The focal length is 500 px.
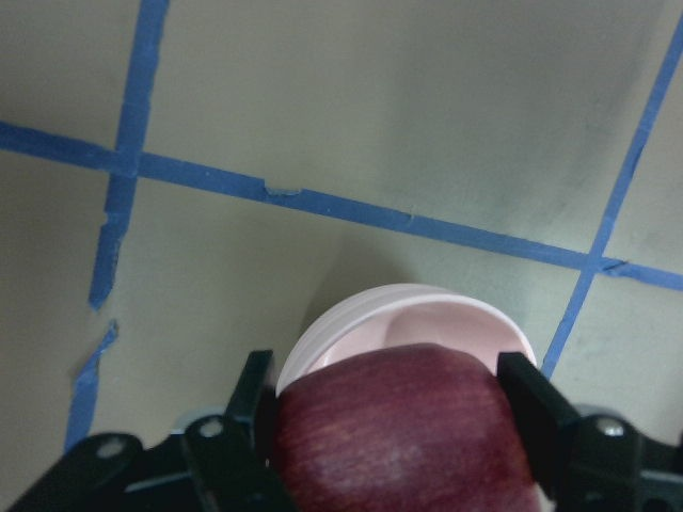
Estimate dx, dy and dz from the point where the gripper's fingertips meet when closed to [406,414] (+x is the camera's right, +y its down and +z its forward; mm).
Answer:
(3, 2, -34)

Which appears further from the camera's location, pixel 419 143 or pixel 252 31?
pixel 419 143

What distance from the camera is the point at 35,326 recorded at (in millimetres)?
200

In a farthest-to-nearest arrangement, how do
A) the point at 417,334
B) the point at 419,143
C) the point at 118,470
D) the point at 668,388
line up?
1. the point at 668,388
2. the point at 417,334
3. the point at 419,143
4. the point at 118,470

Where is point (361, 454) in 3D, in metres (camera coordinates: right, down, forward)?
(0.003, 0.049, 0.121)

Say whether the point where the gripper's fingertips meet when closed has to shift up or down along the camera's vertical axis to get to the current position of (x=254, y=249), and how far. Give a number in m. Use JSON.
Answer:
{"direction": "up", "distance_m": 0.041}

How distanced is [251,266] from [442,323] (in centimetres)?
9.7

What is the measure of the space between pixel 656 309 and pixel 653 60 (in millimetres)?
148

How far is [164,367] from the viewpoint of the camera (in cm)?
22.2

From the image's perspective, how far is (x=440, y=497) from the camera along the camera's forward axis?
0.117 m

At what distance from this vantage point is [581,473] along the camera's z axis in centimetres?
8.7

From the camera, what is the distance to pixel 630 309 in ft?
0.981

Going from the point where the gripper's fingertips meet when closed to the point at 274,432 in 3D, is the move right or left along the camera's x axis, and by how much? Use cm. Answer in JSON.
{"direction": "left", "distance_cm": 3.1}

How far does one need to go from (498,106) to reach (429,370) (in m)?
0.148

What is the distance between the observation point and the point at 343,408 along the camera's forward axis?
0.129m

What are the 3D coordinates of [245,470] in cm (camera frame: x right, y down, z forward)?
(-1.8, 3.7, 8.6)

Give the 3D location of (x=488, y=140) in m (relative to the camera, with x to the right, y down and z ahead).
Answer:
(0.065, -0.054, 0.236)

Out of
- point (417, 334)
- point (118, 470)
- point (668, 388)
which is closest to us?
point (118, 470)

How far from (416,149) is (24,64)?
154mm

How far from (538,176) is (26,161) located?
0.224 m

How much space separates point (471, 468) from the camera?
11.9 cm

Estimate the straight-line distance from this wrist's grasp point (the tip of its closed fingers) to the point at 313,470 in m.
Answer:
0.046

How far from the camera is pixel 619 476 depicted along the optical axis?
0.088m

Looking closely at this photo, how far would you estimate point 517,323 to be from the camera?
0.275 meters

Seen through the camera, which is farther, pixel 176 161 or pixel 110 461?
pixel 176 161

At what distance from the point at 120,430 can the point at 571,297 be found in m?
0.242

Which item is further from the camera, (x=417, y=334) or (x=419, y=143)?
(x=417, y=334)
